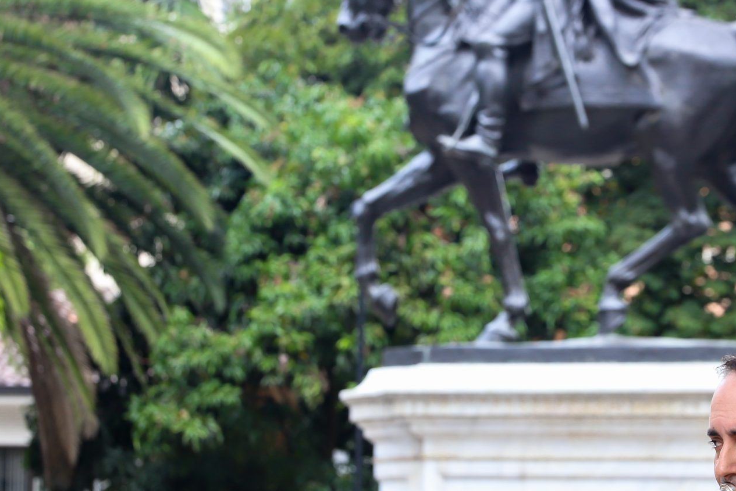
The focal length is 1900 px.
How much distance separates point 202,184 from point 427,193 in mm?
12071

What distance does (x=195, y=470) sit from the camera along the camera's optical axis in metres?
25.6

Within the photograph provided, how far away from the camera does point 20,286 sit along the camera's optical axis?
18831mm

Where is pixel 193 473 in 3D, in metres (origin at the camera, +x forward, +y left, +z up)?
(25.63, 2.34, -3.07)

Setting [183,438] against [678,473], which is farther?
[183,438]

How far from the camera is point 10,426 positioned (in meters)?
35.8

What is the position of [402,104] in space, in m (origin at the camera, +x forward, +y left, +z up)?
(22.57, -0.41, 1.67)

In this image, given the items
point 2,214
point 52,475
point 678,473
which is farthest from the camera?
point 52,475

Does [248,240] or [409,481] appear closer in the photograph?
[409,481]

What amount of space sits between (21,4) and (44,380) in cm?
427

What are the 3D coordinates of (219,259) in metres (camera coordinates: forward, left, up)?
(23.90, 1.85, -0.18)

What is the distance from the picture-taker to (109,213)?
22549mm

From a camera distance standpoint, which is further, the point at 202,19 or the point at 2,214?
the point at 202,19

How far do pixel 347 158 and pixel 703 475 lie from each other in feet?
36.4

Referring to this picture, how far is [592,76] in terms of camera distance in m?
12.6

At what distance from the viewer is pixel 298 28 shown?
25359 mm

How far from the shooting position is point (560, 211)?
21680 millimetres

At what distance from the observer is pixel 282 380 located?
2337 centimetres

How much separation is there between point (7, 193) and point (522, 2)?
826 centimetres

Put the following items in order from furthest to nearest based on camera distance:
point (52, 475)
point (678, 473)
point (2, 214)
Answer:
point (52, 475), point (2, 214), point (678, 473)

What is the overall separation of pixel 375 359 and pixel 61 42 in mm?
5625

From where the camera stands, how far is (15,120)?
61.7 ft

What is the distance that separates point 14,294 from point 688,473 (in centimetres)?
880
